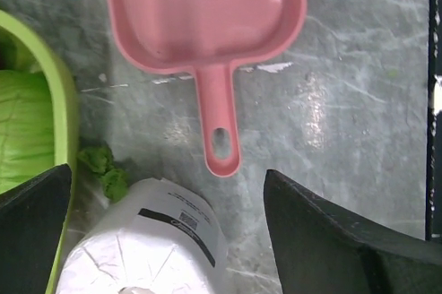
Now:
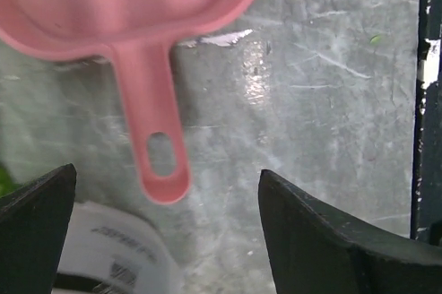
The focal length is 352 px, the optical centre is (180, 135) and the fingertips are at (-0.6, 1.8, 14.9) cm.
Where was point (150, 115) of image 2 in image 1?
[216, 115]
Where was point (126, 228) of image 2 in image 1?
[191, 198]
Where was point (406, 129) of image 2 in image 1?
[419, 147]
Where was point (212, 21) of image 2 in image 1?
[264, 54]
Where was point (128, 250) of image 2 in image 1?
[192, 210]
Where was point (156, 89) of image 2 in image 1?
[222, 97]
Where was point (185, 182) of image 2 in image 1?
[237, 164]
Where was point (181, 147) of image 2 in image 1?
[236, 140]
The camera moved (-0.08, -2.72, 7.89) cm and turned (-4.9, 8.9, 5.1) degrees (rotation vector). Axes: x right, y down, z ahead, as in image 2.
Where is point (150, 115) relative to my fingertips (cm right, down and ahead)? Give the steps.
In image 1: (216, 115)
Lens distortion: small
Without the rotation = (216, 115) rotated by (4.9, -8.9, -5.1) degrees = (158, 84)
Parallax in y = 84 - 115 = -31 px
Pixels from centre = 84 - 135 = -51 px
Depth = (focal length * move down - pixels from centre * move ahead) / parallax = (352 * (-2.72) - (-51) * 7.89) / (-31) = (-957.44 - (-402.39)) / (-31) = -555.05 / (-31) = 17.9 cm
Right of the camera = (x - centre x) * depth / focal length = (150 - 180) * 17.9 / 352 = -1.5 cm
Down from the camera = (y - centre y) * depth / focal length = (115 - 135) * 17.9 / 352 = -1.0 cm
From the fingertips = (right, down, depth) - fingertips = (-1.5, -1.0, 17.9) - (-0.6, 1.8, 14.9) = (-0.9, -2.8, 3.0) cm
Between the fingers? no
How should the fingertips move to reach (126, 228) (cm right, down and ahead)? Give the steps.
In image 1: (191, 198)
Lens distortion: small
Without the rotation = (191, 198) rotated by (4.9, -8.9, -5.1) degrees = (141, 169)
Parallax in y = 169 - 228 = -59 px
Pixels from centre = 169 - 135 = 34 px
Depth = (focal length * move down - pixels from centre * move ahead) / parallax = (352 * (-2.72) - 34 * 7.89) / (-59) = (-957.44 - 268.26) / (-59) = -1225.7 / (-59) = 20.8 cm
Right of the camera = (x - centre x) * depth / focal length = (126 - 180) * 20.8 / 352 = -3.2 cm
Down from the camera = (y - centre y) * depth / focal length = (228 - 135) * 20.8 / 352 = 5.5 cm
From the fingertips = (right, down, depth) - fingertips = (-3.2, 5.5, 20.8) - (-0.6, 1.8, 14.9) = (-2.6, 3.7, 5.9) cm
Between the fingers? no
